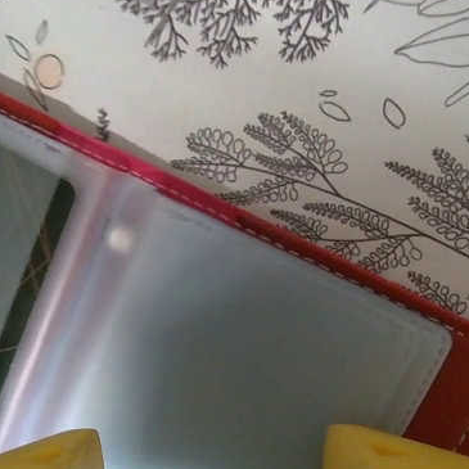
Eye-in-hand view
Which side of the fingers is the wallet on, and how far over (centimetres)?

4.2 cm left

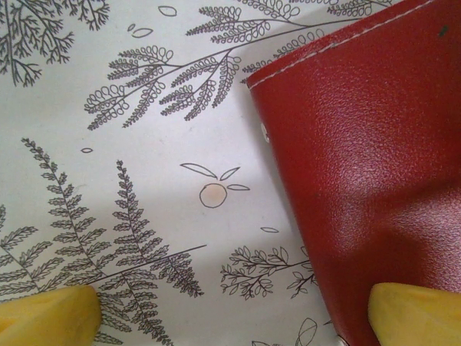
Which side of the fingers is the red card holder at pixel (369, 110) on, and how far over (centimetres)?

3.3 cm right

